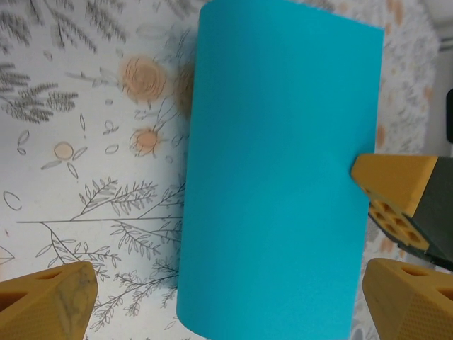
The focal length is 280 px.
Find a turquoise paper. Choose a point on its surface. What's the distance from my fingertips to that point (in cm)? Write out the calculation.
Where the fingertips would meet: pixel (229, 273), depth ≈ 9.3 cm
Turquoise paper: pixel (288, 71), depth ≈ 15.1 cm
Ahead = object depth − fingertip depth = 15.1 − 9.3 = 5.8 cm
Right of the fingertips ≈ 3.3 cm
Down from the fingertips ≈ -8.9 cm
Straight-line distance = √(ahead² + right² + down²) = √(5.8² + 3.3² + (-8.9)²) = 11.1 cm
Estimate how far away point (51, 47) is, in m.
0.141
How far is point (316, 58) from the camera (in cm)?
15.4
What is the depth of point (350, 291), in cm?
17.0
